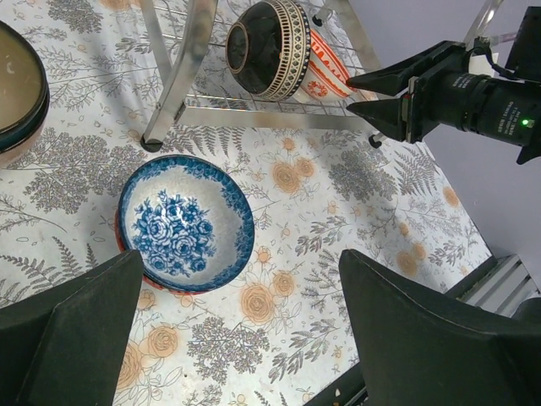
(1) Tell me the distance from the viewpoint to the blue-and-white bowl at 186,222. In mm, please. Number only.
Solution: 343
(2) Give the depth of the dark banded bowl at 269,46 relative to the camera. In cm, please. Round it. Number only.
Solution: 38
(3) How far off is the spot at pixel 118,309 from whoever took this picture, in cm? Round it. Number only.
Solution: 12
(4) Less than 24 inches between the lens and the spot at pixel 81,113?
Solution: yes
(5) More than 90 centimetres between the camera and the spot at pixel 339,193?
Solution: no
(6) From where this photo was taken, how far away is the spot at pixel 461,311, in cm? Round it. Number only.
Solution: 8
